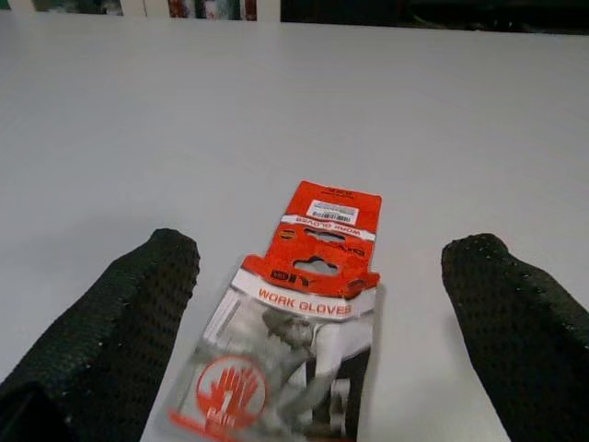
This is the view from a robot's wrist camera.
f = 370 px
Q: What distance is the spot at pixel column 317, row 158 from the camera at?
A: 10.0 in
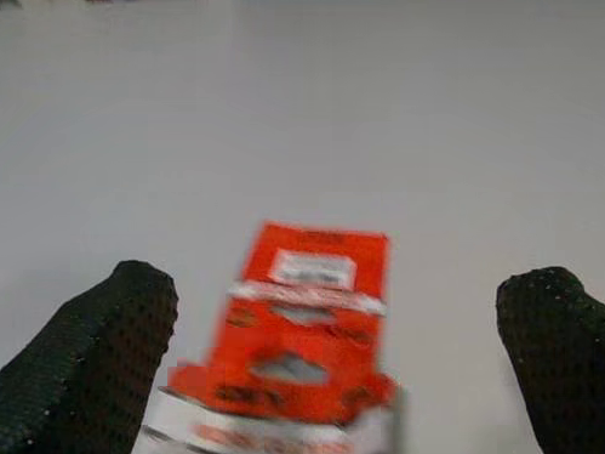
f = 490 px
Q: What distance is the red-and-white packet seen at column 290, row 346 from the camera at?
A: 5.6 in
